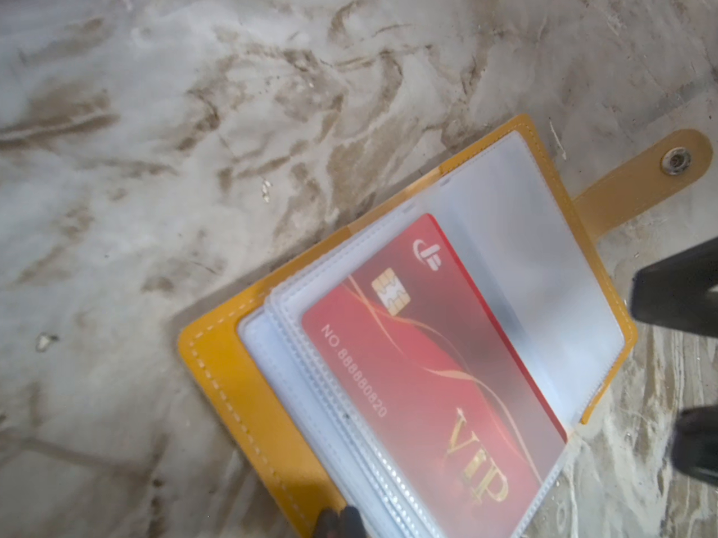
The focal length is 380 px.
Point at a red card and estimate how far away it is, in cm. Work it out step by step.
Position in the image: (406, 334)
Opposite edges: (363, 264), (526, 510)
Apparent span = √((526 − 363)² + (510 − 264)²) = 295 px
True span ≈ 8.4 cm
Distance from the camera = focal length × true span ÷ apparent span = 380 × 8.4 ÷ 295 = 10.8 cm
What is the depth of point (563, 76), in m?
0.18
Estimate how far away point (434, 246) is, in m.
0.11
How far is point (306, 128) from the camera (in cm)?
11.8
